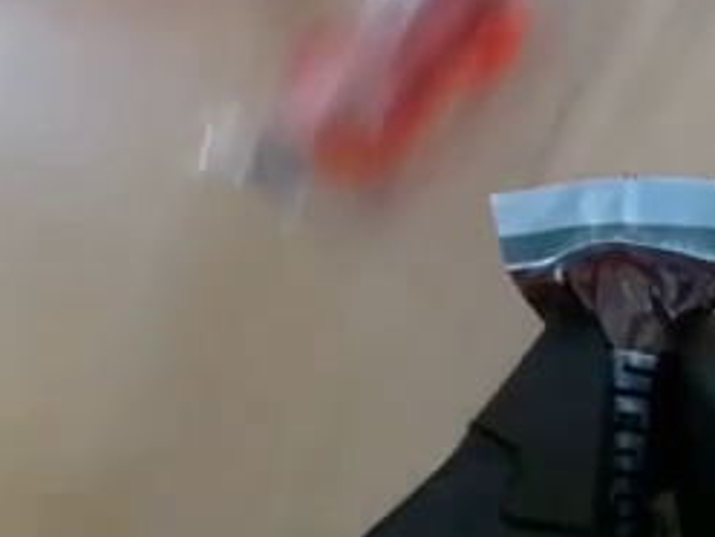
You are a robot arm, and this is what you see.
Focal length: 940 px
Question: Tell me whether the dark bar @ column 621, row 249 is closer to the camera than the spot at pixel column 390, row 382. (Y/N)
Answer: Y

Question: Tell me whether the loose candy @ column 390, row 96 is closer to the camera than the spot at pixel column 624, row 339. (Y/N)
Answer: N

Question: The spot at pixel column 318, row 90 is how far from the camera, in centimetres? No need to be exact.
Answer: approximately 16 cm

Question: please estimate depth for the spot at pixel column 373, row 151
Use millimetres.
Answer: approximately 156 mm

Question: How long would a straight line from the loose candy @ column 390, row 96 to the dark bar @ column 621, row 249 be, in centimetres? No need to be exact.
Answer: approximately 7 cm

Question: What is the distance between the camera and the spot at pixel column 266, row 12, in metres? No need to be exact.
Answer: approximately 0.17 m

